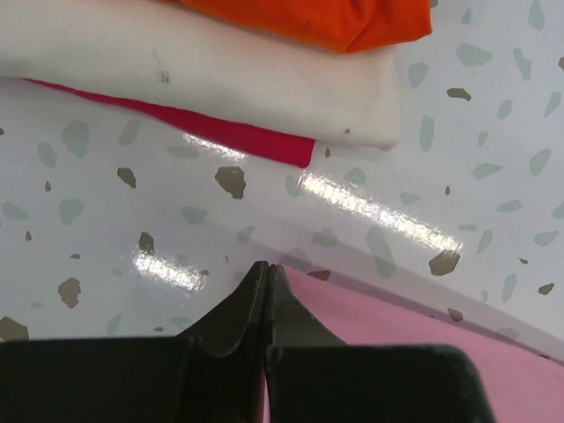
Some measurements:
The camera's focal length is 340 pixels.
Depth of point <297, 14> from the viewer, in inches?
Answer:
The depth is 4.9 in.
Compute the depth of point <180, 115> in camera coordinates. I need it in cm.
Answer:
Point <180, 115> sits about 16.1 cm away.
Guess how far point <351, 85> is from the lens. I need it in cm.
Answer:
Point <351, 85> sits about 14.5 cm away.
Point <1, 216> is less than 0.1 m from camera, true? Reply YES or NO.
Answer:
NO
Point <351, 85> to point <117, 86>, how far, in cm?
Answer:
My estimate is 9.5 cm.
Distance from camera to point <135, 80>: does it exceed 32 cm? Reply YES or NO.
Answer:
NO
